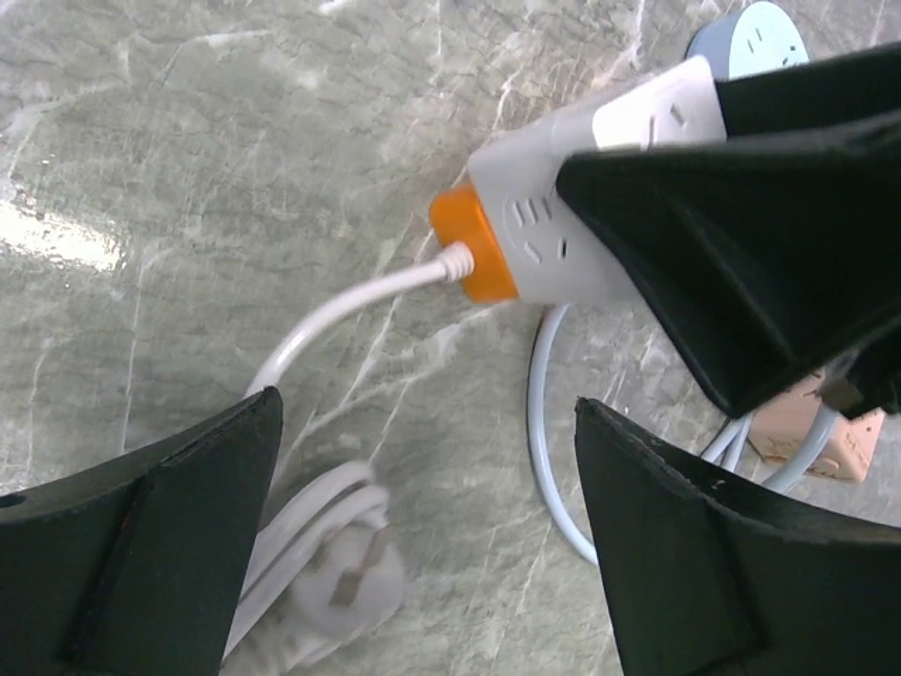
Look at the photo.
<question>From the camera's view, which way would the round blue socket hub at [755, 41] have to be slid to move it toward the gripper, right or left?</question>
<answer>left</answer>
<question>Scanning upward from the bottom edge of the image, which of the beige cube plug at [780, 426] or the round blue socket hub at [755, 41] do you hit first?</question>
<answer>the beige cube plug</answer>
